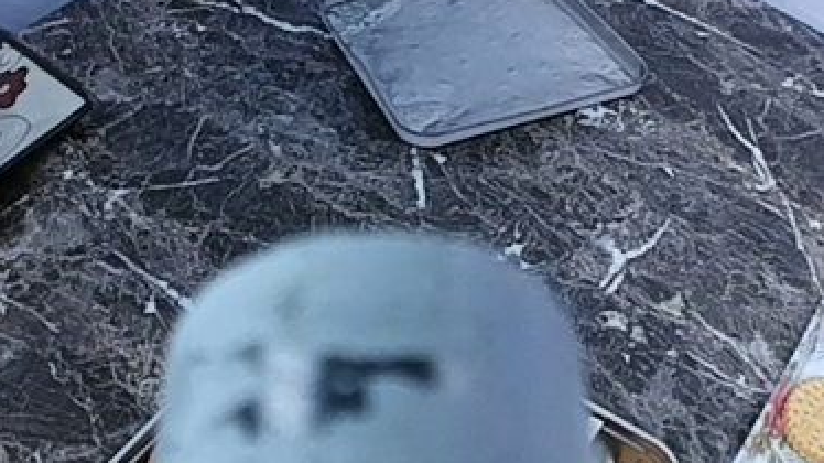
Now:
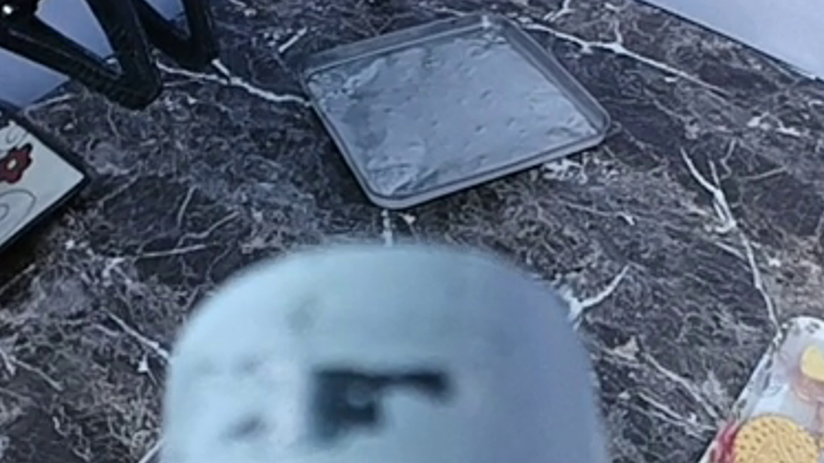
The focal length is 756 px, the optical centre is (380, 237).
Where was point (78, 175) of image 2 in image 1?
[78, 101]
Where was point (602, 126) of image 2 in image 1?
[638, 75]
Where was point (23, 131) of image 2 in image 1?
[17, 54]
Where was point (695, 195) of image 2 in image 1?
[733, 151]
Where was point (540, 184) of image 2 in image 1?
[576, 130]
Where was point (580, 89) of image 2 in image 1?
[614, 36]
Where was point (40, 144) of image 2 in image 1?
[37, 68]
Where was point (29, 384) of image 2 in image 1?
[22, 325]
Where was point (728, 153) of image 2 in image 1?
[764, 111]
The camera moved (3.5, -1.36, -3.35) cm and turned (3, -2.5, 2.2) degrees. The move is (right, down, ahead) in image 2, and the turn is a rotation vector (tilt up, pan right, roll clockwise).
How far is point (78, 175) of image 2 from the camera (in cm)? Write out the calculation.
Same point in image 1: (78, 101)
Lens distortion: too large to triangulate
Estimated depth ≈ 50.8 cm
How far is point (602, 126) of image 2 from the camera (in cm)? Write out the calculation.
Same point in image 1: (638, 75)
Lens distortion: too large to triangulate
Estimated depth ≈ 51.7 cm
